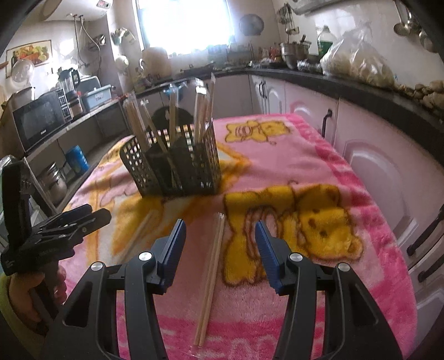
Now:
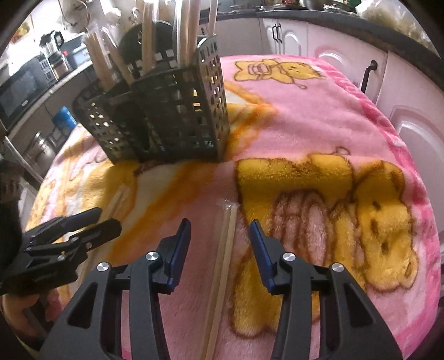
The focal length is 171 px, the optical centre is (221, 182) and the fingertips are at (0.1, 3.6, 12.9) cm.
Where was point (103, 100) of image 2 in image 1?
[146, 153]
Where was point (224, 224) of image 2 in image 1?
[218, 225]
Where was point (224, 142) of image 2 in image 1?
[218, 184]
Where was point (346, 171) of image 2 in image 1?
[289, 193]
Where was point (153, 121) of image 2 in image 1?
[177, 170]
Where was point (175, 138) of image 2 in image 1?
[189, 180]
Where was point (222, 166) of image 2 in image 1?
[216, 196]
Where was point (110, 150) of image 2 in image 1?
[141, 187]
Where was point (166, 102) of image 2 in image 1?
[186, 160]
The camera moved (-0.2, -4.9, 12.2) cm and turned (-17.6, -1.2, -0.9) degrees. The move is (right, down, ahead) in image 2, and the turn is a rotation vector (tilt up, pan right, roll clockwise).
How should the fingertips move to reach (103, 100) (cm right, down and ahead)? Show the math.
Match in image 1: (146, 153)
Lens distortion: too large to triangulate
Estimated depth: about 12.7 cm
Right of the camera: about -11.9 cm
Down from the camera: about -8.3 cm
Offset = (right, down, depth) - fingertips = (-11.9, -8.3, 12.7) - (0.1, 3.6, 12.9) = (-12.0, -11.9, -0.2) cm
Between the fingers? no
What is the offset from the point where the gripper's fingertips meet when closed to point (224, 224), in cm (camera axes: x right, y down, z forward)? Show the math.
Match in image 1: (218, 225)
Lens distortion: small
Corrected for the turn = (218, 225) rotated by (17.6, 1.2, 0.9) degrees = (221, 172)
Disparity in y = 172 - 224 = -52 px
Pixels from centre = 172 - 182 = -10 px
Depth = (focal length * move down - pixels from centre * move ahead) / disparity = (171 * (-4.9) - (-10) * 12.2) / (-52) = (-837.9 - (-122)) / (-52) = -715.9 / (-52) = 13.8 cm
Right of the camera = (x - centre x) * depth / focal length = (224 - 221) * 13.8 / 171 = 0.2 cm
Down from the camera = (y - centre y) * depth / focal length = (224 - 182) * 13.8 / 171 = 3.4 cm
Offset = (right, down, depth) - fingertips = (0.2, 3.4, 13.8) - (0.1, 3.6, 12.9) = (0.1, -0.2, 0.9) cm
Between the fingers? maybe
